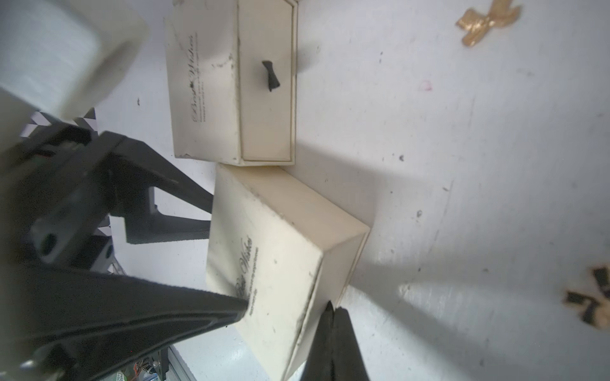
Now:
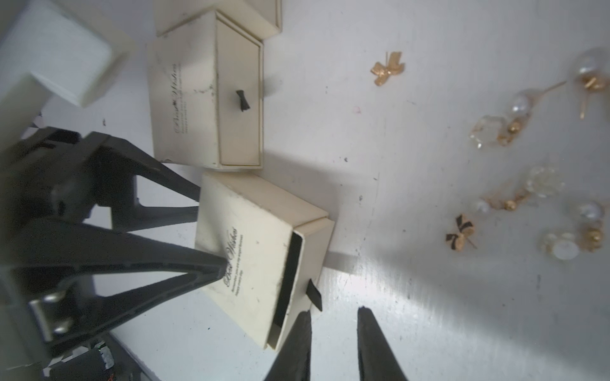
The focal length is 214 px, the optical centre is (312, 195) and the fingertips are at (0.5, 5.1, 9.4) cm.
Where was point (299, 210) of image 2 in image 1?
[331, 224]
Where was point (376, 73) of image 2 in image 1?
[467, 26]
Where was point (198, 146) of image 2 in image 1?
[217, 137]
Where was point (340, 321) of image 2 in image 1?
[374, 363]
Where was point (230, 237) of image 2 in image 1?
[244, 248]
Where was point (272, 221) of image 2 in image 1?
[295, 238]
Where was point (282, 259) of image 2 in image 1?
[306, 292]
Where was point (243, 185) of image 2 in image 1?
[264, 184]
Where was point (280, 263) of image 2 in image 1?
[303, 295]
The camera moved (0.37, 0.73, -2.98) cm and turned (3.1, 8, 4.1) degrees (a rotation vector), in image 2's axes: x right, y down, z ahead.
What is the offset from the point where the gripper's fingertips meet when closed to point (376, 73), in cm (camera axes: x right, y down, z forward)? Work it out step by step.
Match in image 1: (467, 26)
Lens distortion: small
Corrected for the turn = (467, 26) rotated by (-3.1, -8, -4.1) degrees = (410, 48)
Disparity in x = 410 - 376 = 34 px
Pixels from centre = 410 - 312 = 98 px
Depth = (focal length · move right - pixels from centre · move ahead) / disparity = (214 · 0.37 - 98 · (-2.98)) / 34 = (79.18 - (-292.04)) / 34 = 371.22 / 34 = 10.9 cm
Right of the camera ≈ 3.3 cm
Down from the camera ≈ -5.8 cm
Offset = (right, down, depth) - fingertips = (3.3, -5.8, 10.9) - (0.5, 5.1, 9.4) = (2.8, -10.9, 1.5) cm
Would closing now pinch that exact spot? no
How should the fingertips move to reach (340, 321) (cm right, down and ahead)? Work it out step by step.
Match in image 1: (374, 363)
Lens distortion: small
Corrected for the turn = (374, 363) rotated by (-3.1, -8, -4.1) degrees = (357, 372)
Disparity in y = 372 - 321 = 51 px
Pixels from centre = 372 - 195 = 177 px
Depth = (focal length · move down - pixels from centre · move ahead) / disparity = (214 · 0.73 - 177 · (-2.98)) / 51 = (156.22 - (-527.46)) / 51 = 683.68 / 51 = 13.4 cm
Right of the camera ≈ 1.8 cm
Down from the camera ≈ 7.4 cm
Offset = (right, down, depth) - fingertips = (1.8, 7.4, 13.4) - (0.5, 5.1, 9.4) = (1.3, 2.3, 4.0) cm
Would closing now pinch that exact spot? no
